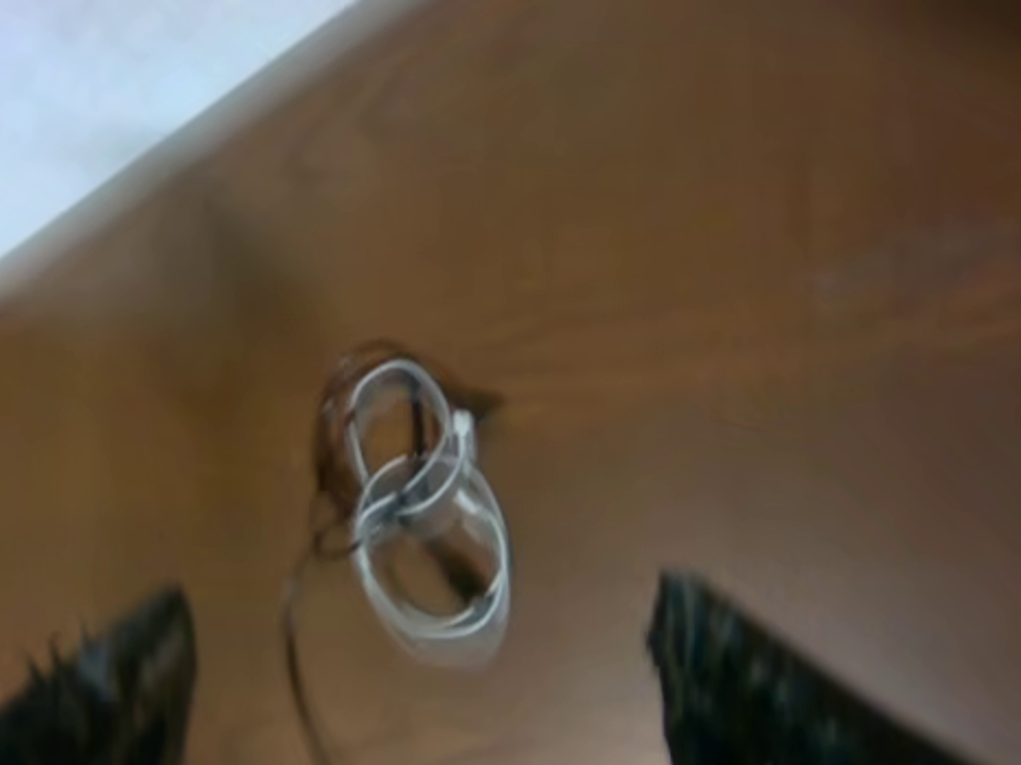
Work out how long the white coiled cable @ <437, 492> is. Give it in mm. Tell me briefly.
Roughly 192 mm.
